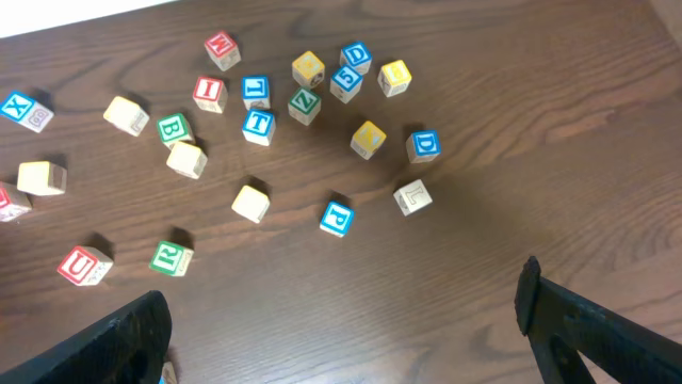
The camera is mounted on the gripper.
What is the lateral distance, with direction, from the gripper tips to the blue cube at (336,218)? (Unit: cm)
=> Left by 0.4 centimetres.
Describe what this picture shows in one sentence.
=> Small cubes, many with colored lettered faces, are scattered over a brown wood-grain surface, with two black gripper fingers reaching in from the lower corners.
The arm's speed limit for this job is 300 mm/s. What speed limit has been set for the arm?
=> 300 mm/s
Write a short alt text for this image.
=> Lettered toy blocks scattered on a brown tabletop in front of a black gripper.
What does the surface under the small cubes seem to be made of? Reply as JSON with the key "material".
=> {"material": "wood"}
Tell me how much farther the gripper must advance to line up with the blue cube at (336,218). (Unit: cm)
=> 26.8 centimetres.
